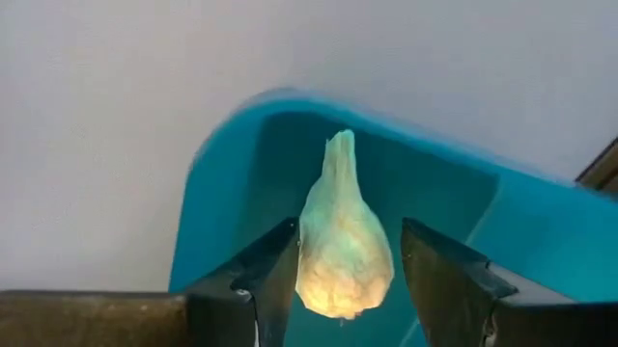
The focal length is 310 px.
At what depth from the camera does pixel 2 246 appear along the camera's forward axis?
0.14 m

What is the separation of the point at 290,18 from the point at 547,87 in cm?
10.6

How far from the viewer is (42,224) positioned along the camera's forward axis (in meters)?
0.14

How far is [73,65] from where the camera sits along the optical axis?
0.357 feet

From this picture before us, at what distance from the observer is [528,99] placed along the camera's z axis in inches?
5.02

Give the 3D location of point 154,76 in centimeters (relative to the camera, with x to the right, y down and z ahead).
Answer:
(-5.7, -3.7, 11.3)

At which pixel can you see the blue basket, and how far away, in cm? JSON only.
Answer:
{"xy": [454, 208], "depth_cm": 14.5}

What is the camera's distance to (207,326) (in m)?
0.04

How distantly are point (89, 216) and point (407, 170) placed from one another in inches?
5.59

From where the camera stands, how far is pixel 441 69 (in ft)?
0.39

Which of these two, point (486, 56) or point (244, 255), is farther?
point (486, 56)

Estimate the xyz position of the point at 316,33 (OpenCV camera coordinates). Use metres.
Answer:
(0.002, -0.051, 0.110)

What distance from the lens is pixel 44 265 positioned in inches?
5.82

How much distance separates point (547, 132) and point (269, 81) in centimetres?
12.1

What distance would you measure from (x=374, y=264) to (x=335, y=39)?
0.08 meters

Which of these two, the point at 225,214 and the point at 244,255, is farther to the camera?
the point at 225,214

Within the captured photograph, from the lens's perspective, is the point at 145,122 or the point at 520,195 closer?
the point at 145,122

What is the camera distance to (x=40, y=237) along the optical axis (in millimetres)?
141
